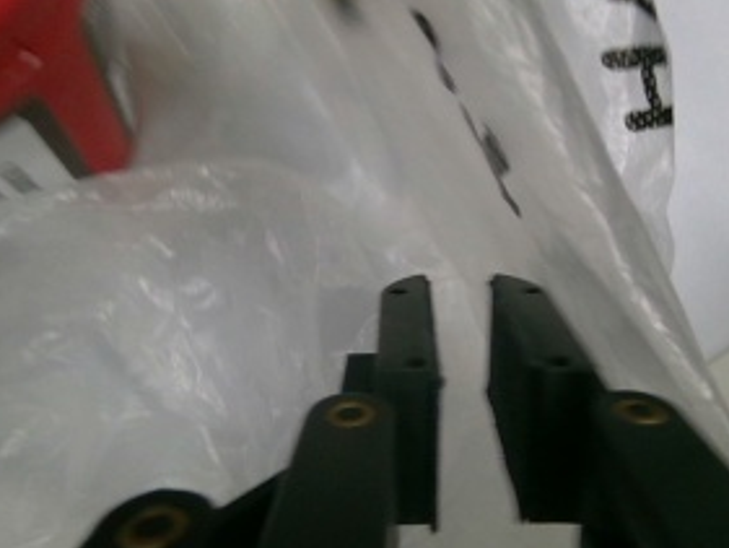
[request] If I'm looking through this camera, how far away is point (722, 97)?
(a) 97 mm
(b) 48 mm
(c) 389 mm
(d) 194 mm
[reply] (d) 194 mm
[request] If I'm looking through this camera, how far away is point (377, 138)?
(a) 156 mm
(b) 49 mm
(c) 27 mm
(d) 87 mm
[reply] (a) 156 mm
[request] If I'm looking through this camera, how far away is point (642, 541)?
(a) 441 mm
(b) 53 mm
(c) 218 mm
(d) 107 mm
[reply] (b) 53 mm
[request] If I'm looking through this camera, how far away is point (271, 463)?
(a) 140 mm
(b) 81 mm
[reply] (a) 140 mm
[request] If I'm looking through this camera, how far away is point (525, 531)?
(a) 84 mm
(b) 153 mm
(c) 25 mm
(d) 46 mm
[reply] (b) 153 mm
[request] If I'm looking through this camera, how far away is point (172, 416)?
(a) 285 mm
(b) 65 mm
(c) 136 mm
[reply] (c) 136 mm
